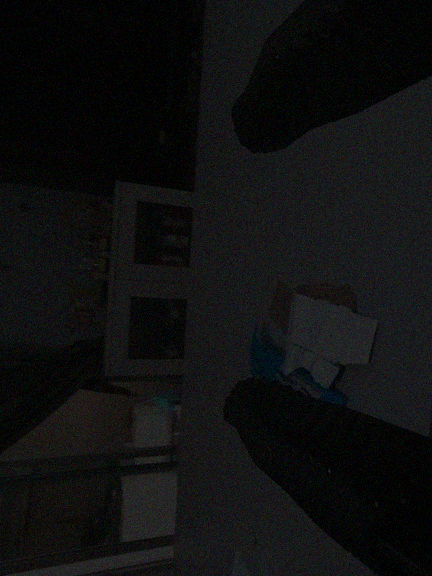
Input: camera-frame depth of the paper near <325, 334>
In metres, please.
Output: 0.318
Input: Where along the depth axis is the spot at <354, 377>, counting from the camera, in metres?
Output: 0.287
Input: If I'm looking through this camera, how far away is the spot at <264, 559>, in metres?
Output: 0.410
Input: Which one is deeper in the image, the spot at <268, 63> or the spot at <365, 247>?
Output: spot at <365, 247>
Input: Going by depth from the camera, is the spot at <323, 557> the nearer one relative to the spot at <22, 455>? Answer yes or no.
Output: Yes.
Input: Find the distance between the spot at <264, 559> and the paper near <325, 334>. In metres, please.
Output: 0.284
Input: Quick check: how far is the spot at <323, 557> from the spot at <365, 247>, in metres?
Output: 0.269
